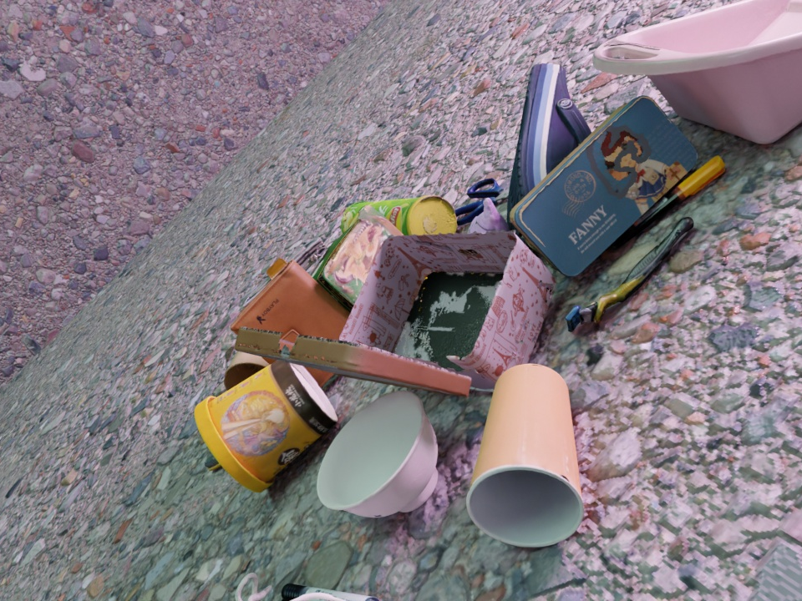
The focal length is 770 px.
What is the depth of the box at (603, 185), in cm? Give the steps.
Opposite edges: (533, 249), (672, 123)
Physical size ≈ 17.7 cm
Size in pixels = √((672 - 533)² + (249 - 123)²) = 188 px
Depth = focal length · physical size / size in pixels = 770 · 17.7 / 188 = 72.5 cm
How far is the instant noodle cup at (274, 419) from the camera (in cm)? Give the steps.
Opposite edges: (214, 458), (321, 388)
Physical size ≈ 13.9 cm
Size in pixels = √((321 - 214)² + (458 - 388)²) = 128 px
Depth = focal length · physical size / size in pixels = 770 · 13.9 / 128 = 83.6 cm
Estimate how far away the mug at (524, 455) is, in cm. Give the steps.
Opposite edges: (525, 364), (524, 547)
Physical size ≈ 13.4 cm
Size in pixels = √((525 - 524)² + (547 - 364)²) = 183 px
Depth = focal length · physical size / size in pixels = 770 · 13.4 / 183 = 56.4 cm
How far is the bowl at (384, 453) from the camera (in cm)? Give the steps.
Opposite edges: (385, 394), (384, 517)
Physical size ≈ 10.6 cm
Size in pixels = √((385 - 384)² + (517 - 394)²) = 123 px
Depth = focal length · physical size / size in pixels = 770 · 10.6 / 123 = 66.4 cm
